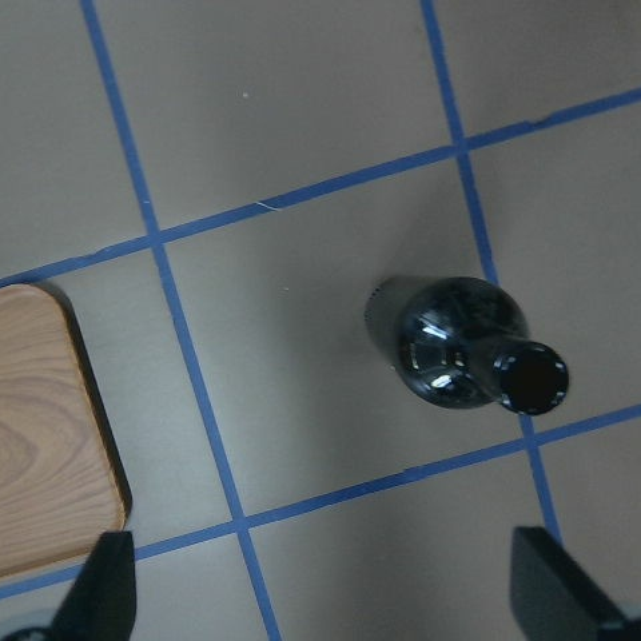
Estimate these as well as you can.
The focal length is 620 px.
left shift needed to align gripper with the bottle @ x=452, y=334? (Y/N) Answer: N
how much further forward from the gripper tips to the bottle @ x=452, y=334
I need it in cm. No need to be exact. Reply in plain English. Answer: Only counting the approach direction, the bottle @ x=452, y=334 is forward of the fingertip plane by 15 cm.
